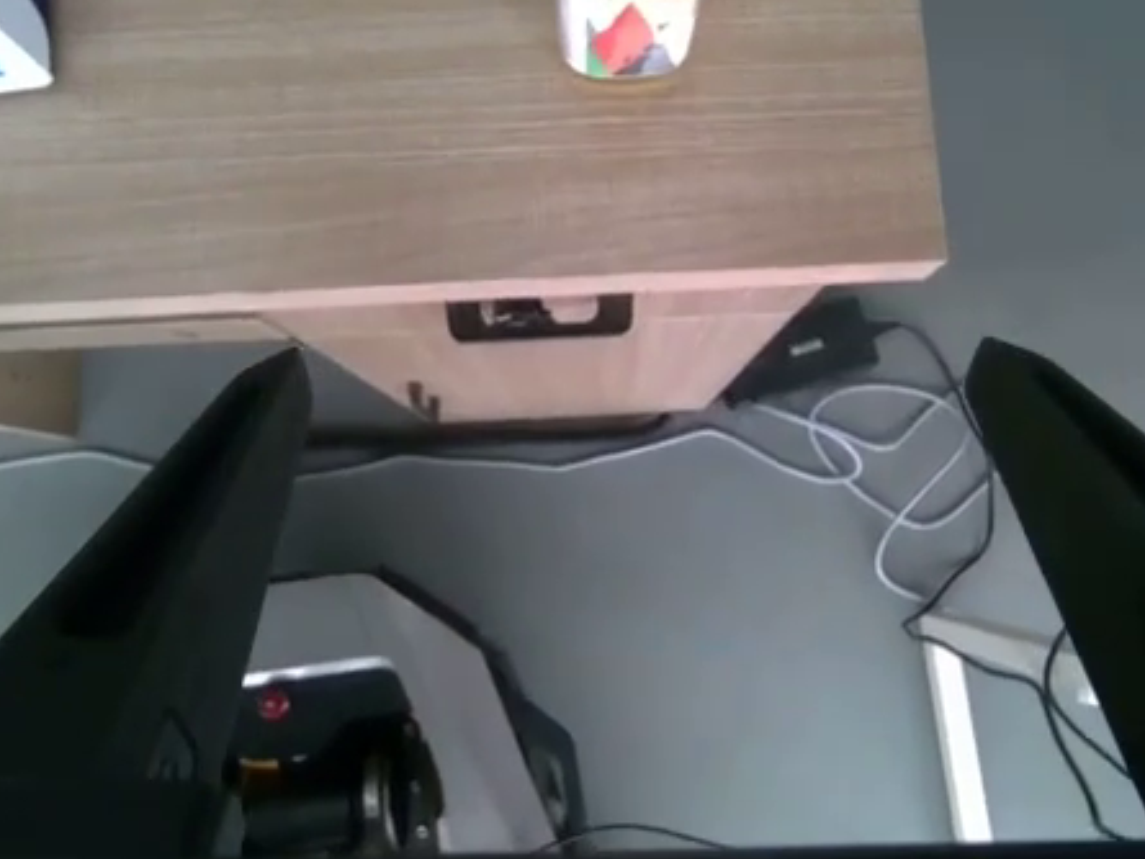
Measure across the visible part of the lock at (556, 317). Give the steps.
Actual size ≈ 10.4 cm
Edges: (449, 323), (632, 314)
Size in the image = sqrt((632 - 449)^2 + (323 - 314)^2) = 183 px
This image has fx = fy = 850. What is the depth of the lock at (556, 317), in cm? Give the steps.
Depth = focal length * actual size / size in the image = 850 * 10.4 / 183 = 48.3 cm
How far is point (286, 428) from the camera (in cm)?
11.5
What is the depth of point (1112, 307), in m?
1.13
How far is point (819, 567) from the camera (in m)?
1.06
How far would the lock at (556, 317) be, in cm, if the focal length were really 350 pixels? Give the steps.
Depth = focal length * actual size / size in the image = 350 * 10.4 / 183 = 19.9 cm
